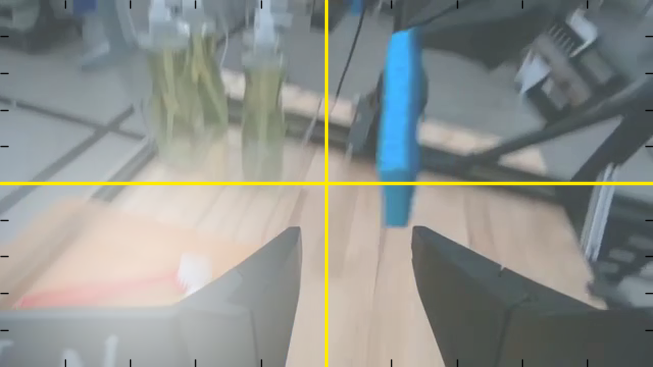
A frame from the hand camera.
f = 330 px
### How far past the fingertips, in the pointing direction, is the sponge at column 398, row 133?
Approx. 5.0 cm.

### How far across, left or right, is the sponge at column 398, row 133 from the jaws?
Right by 2.0 cm.

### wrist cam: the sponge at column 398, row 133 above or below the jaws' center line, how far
Up by 2.8 cm.

